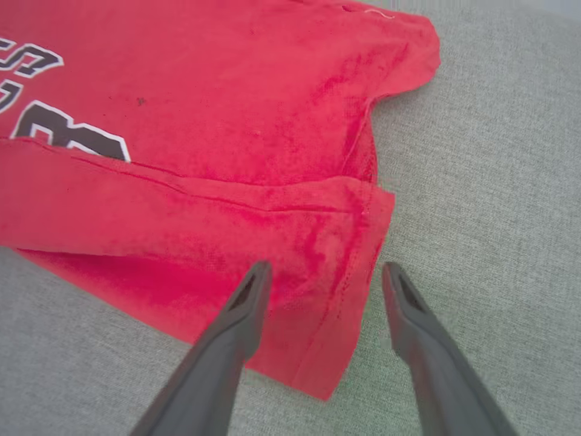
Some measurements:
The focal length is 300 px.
(1) the camera and point (x=224, y=26) more than 20 inches apart? Return JSON.
Solution: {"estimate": false}
(2) What's the distance to point (x=27, y=78) from the camera position (inches)? Return JSON.
Solution: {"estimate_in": 8.0}
(3) Guess how far point (x=158, y=35) is from the lens. Use inches. Return JSON.
Solution: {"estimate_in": 8.1}
(4) For this image, determine the depth of point (x=314, y=225). Use inches. Return JSON.
Solution: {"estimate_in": 5.4}
